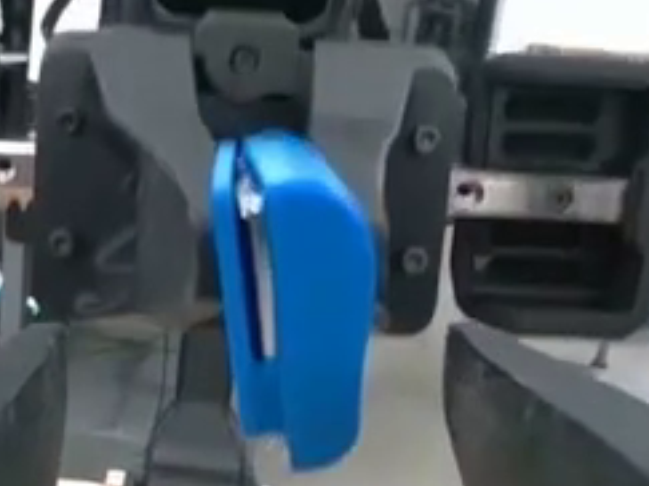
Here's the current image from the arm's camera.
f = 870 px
the spot at pixel column 134, row 436 depth estimate ... 2.20 m.
lens-to-spot at pixel column 225, row 110 distance ... 0.19 m.
the spot at pixel column 495, row 444-the spot at pixel column 580, row 126 closer to camera ... The spot at pixel column 495, row 444.
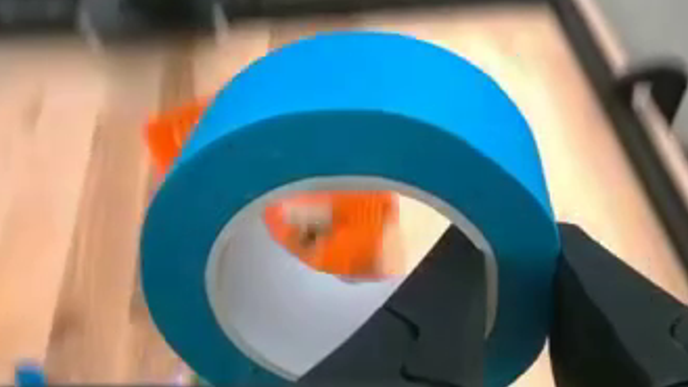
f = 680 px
the spot at pixel column 609, row 57 depth estimate ... 0.56 m.
lens-to-spot at pixel column 645, row 122 distance ... 0.51 m.
the spot at pixel column 410, row 350-the spot at pixel column 615, row 97 closer to camera ... The spot at pixel column 410, row 350.
